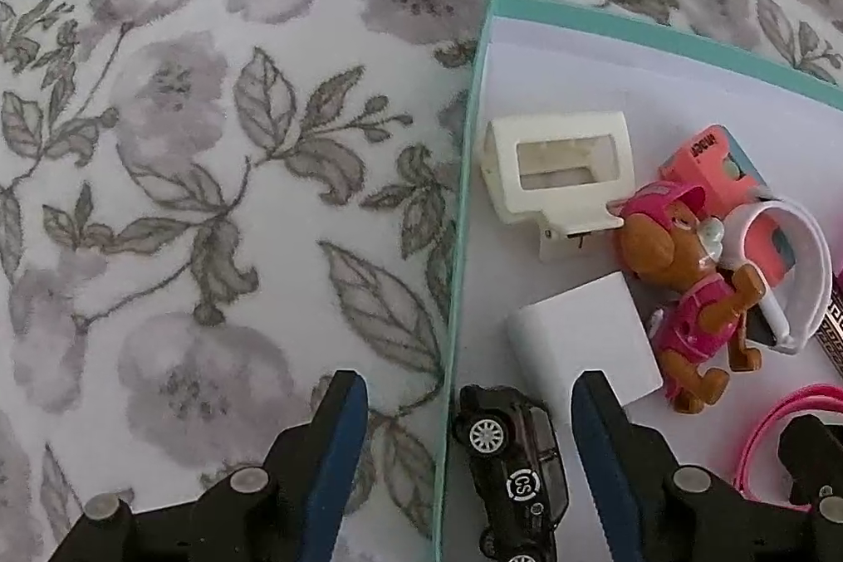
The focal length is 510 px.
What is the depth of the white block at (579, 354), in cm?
16.7
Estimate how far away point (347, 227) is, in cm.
18.7
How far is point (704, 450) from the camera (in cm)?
17.7
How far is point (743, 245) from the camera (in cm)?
17.8
